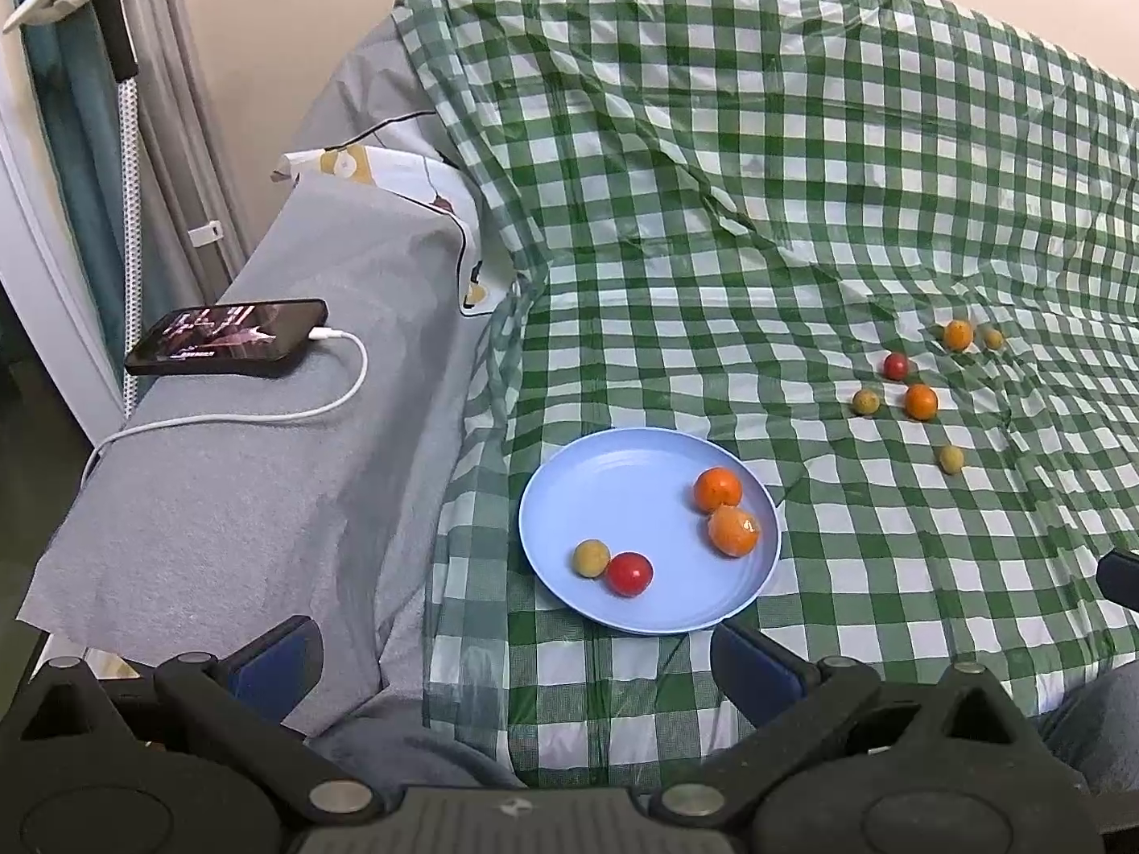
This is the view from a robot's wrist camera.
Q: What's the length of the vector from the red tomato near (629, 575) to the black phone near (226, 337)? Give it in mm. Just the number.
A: 328
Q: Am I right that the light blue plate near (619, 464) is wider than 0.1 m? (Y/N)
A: Y
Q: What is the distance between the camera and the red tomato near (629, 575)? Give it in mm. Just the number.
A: 402
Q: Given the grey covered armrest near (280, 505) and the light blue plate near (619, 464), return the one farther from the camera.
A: light blue plate
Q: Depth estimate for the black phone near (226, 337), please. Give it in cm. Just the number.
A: 38.0
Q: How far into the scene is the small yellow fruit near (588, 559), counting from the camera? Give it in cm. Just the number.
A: 41.8
